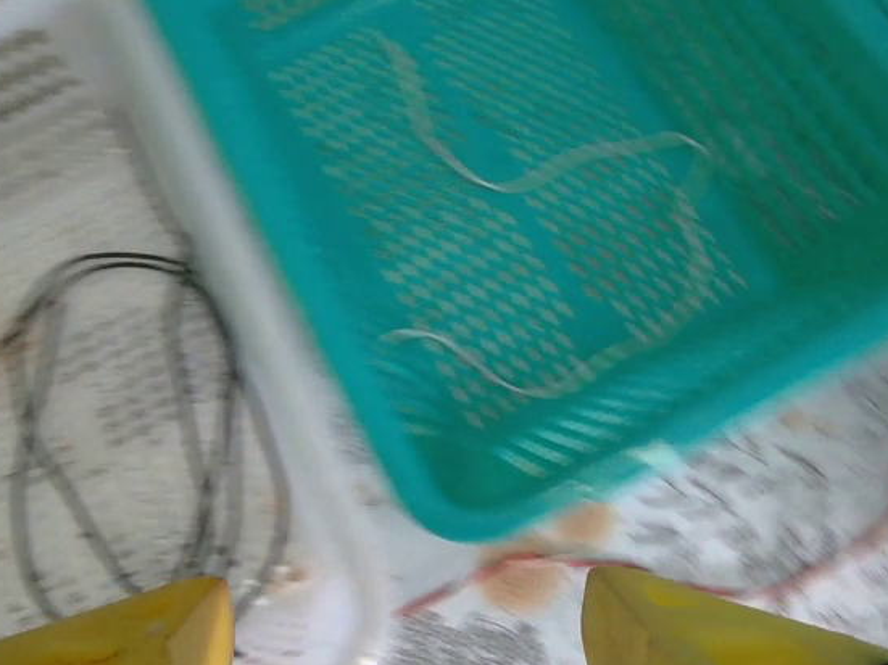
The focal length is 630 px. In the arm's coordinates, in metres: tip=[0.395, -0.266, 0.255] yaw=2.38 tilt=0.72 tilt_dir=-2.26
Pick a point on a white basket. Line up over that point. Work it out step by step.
White basket: at (5, 171)
Spot straight below the gripper: (435, 564)
Error right in the picture ≈ -0.238 m
Error up in the picture ≈ 0.219 m
Picture right, in the arm's axes = (cos(yaw), sin(yaw)) = (cos(2.38), sin(2.38)) = (-0.724, 0.690)
Picture up, in the arm's axes = (-sin(yaw), cos(yaw)) = (-0.690, -0.724)
Move = error right × picture right + error up × picture up = -0.238 × (-0.724, 0.690) + 0.219 × (-0.690, -0.724) = (0.021, -0.323) m
Goal = tip + move = (0.395, -0.266) + (0.021, -0.323) = (0.416, -0.589) m
Length of the move = √(0.021² + (-0.323)²) = 0.324 m
Already lined up (within 0.02 m)? 0.324 ≥ 0.02, so no
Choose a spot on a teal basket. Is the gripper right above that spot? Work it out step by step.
Teal basket: at (571, 221)
Spot straight below the gripper: (435, 564)
Error right in the picture ≈ 0.081 m
Error up in the picture ≈ 0.183 m
Picture right, in the arm's axes = (cos(yaw), sin(yaw)) = (cos(2.38), sin(2.38)) = (-0.724, 0.690)
Picture up, in the arm's axes = (-sin(yaw), cos(yaw)) = (-0.690, -0.724)
Move = error right × picture right + error up × picture up = 0.081 × (-0.724, 0.690) + 0.183 × (-0.690, -0.724) = (-0.185, -0.077) m
Goal = tip + move = (0.395, -0.266) + (-0.185, -0.077) = (0.210, -0.343) m
Length of the move = √((-0.185)² + (-0.077)²) = 0.200 m
Lined up (within 0.02 m)? 0.200 ≥ 0.02, so no
